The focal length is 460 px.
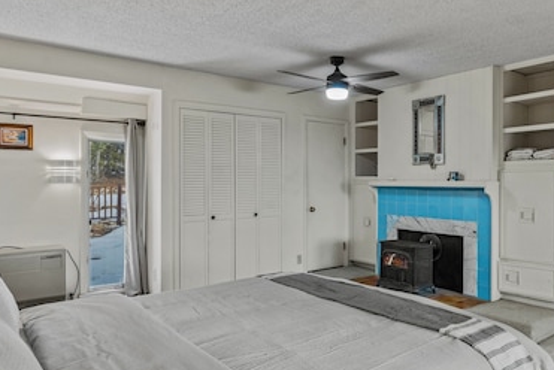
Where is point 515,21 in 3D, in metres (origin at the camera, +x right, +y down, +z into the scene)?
(1.79, -1.22, 3.21)

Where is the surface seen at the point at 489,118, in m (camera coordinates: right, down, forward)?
(2.18, -0.68, 4.44)

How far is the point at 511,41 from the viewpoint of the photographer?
3.64 m

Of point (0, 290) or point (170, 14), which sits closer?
point (0, 290)

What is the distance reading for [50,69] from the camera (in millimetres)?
4301

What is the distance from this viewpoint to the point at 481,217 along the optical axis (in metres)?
4.57

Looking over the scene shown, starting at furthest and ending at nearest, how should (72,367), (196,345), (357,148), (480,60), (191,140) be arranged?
(357,148) → (191,140) → (480,60) → (196,345) → (72,367)

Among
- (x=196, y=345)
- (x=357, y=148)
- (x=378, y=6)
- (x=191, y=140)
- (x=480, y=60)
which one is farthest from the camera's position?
(x=357, y=148)

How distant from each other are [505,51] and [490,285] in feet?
7.65

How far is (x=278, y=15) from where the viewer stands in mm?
3307

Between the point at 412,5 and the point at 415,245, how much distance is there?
2.65 metres

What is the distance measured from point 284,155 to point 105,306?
3.83m

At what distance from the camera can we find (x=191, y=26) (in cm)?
360

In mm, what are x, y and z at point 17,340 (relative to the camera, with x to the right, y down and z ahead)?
(-674, 412, 1296)

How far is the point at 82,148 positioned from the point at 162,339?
4310 mm

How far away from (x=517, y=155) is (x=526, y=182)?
11.8 inches

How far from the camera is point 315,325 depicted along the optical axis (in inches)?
82.3

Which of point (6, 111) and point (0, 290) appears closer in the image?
point (0, 290)

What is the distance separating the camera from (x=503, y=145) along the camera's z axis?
4520mm

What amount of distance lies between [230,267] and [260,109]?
1923 mm

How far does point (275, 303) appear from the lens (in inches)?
98.2

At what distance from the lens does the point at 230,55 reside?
14.5ft

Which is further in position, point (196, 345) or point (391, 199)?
point (391, 199)
